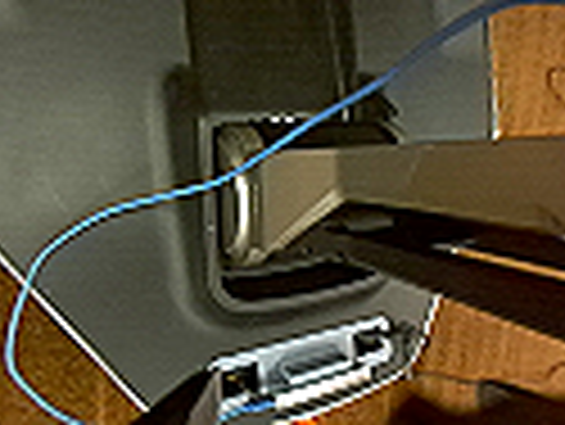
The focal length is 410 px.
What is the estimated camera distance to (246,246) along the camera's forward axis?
12.61 inches

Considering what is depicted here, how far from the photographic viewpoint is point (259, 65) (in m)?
0.43

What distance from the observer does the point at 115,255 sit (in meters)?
0.34

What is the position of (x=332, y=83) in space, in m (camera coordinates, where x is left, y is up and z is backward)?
(-0.057, 0.148, -0.470)

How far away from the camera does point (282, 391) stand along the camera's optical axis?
396mm

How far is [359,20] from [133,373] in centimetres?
42.5

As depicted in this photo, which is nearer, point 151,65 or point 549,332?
point 549,332

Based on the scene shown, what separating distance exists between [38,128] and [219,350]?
246mm

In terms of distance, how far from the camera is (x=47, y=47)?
1.077 feet

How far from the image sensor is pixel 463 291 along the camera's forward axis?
0.601 feet

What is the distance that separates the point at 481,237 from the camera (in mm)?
262

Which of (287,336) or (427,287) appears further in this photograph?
(287,336)

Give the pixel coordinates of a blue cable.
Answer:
[128, 205]

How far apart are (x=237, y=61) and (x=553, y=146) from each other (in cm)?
34.0

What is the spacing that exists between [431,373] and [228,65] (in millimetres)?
895

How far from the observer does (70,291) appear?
0.33 meters

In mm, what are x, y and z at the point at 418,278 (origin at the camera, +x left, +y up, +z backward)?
(-67, -33, -204)
